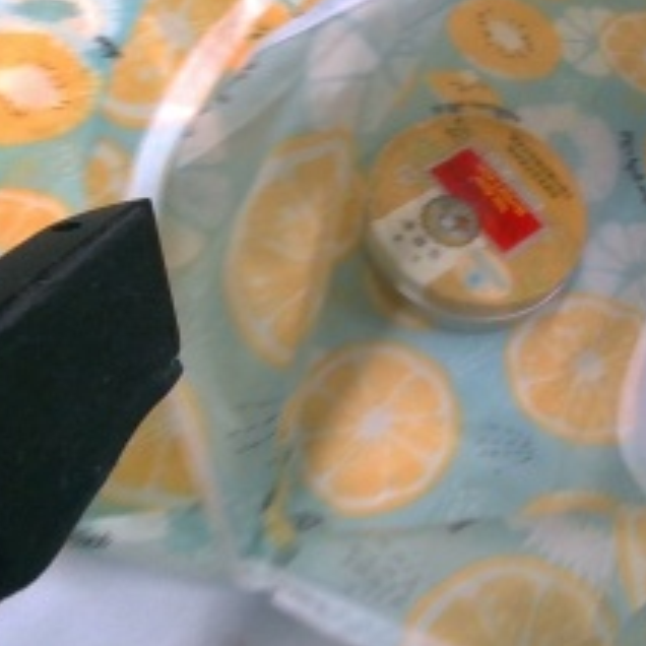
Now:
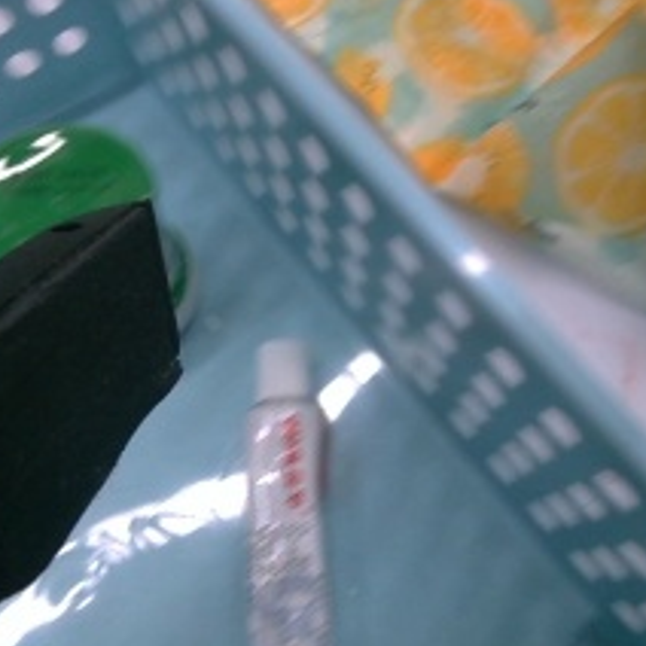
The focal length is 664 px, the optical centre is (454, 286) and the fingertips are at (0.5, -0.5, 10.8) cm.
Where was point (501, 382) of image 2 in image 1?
out of view
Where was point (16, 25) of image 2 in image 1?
out of view
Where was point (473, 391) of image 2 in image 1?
out of view
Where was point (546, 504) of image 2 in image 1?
out of view
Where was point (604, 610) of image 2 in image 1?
out of view
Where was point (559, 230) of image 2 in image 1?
[107, 528]
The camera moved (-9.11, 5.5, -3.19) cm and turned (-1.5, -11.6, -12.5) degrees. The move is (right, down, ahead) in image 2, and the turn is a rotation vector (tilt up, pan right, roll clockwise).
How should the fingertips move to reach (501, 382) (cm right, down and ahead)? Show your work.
Same point in image 1: out of view, so can't triangulate
Estimated depth ~ 13.2 cm
Right of the camera = (x - centre x) * depth / focal length = (501 - 454) * 13.2 / 664 = 0.9 cm
Down from the camera = (y - centre y) * depth / focal length = (382 - 286) * 13.2 / 664 = 1.9 cm
Offset = (right, down, depth) - fingertips = (0.9, 1.9, 13.2) - (0.5, -0.5, 10.8) = (0.4, 2.4, 2.4) cm
Would closing now pinch that exact spot? no
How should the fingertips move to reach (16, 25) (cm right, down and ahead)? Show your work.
Same point in image 1: out of view, so can't triangulate
Estimated depth ~ 18.5 cm
Right of the camera ~ -12.3 cm
Down from the camera ~ -7.4 cm
Offset = (right, down, depth) - fingertips = (-12.3, -7.4, 18.5) - (0.5, -0.5, 10.8) = (-12.8, -6.9, 7.7) cm
Would closing now pinch that exact spot? no
